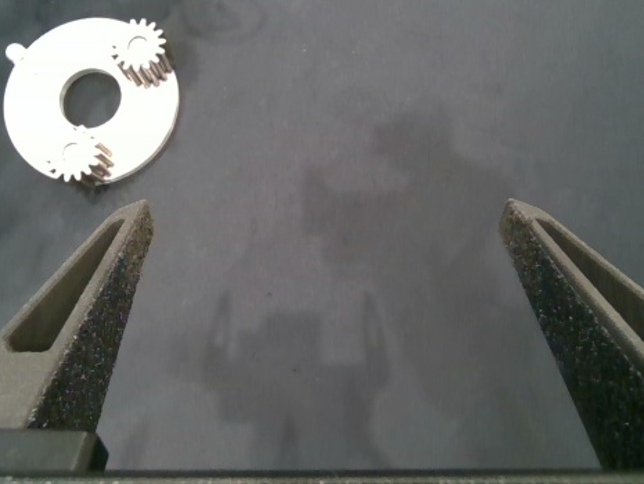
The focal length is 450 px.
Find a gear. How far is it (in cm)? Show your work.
Location: (137, 54)
Edges: (124, 73), (161, 37)
Apparent size = sqrt((161 - 124)^2 + (73 - 37)^2) = 52 px
Physical size: about 3.9 cm
Depth = focal length * physical size / apparent size = 450 * 3.9 / 52 = 33.8 cm
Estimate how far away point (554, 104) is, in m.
0.354
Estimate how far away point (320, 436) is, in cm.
32.2
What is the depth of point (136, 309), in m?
0.337
